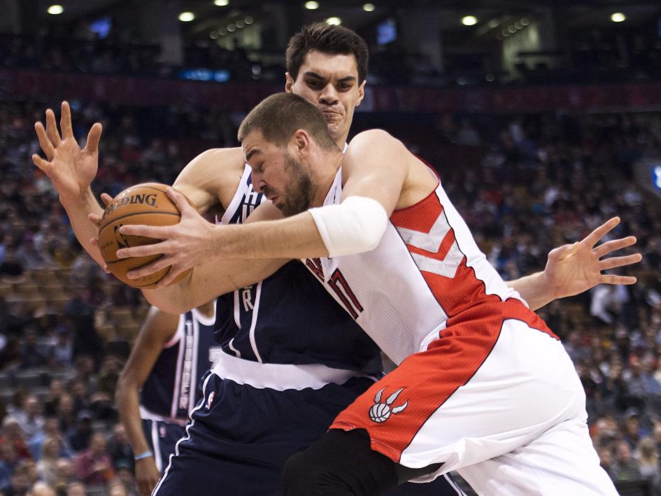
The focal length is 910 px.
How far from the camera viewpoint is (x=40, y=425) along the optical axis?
28.2 ft

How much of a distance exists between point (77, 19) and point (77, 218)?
2229 centimetres

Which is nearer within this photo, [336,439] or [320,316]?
[336,439]

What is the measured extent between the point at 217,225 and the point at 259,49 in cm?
2245

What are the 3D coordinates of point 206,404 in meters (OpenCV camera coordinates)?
(-0.47, 0.60, 3.50)

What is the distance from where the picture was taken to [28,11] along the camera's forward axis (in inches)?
851

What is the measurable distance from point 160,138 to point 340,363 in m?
18.0

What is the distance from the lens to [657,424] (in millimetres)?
10264

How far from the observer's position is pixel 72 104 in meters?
19.5

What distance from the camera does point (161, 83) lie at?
67.7 feet

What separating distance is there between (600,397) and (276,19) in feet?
52.0

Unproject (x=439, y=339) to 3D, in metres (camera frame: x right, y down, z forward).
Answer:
(0.36, 0.30, 3.00)

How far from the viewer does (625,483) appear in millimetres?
7440

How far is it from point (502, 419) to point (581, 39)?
26862 millimetres

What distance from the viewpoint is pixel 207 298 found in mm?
3524

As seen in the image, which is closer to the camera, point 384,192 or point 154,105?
point 384,192

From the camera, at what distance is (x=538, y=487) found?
112 inches

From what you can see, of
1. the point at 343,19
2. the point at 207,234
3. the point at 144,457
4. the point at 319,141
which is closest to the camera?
the point at 207,234

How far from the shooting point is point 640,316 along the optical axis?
50.6ft

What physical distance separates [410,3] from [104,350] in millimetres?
17688

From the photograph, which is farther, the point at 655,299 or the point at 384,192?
the point at 655,299

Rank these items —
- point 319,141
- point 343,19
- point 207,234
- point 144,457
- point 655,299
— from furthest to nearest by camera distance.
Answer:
point 343,19 → point 655,299 → point 144,457 → point 319,141 → point 207,234

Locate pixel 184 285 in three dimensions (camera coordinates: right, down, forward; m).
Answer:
(-0.56, 0.14, 3.49)
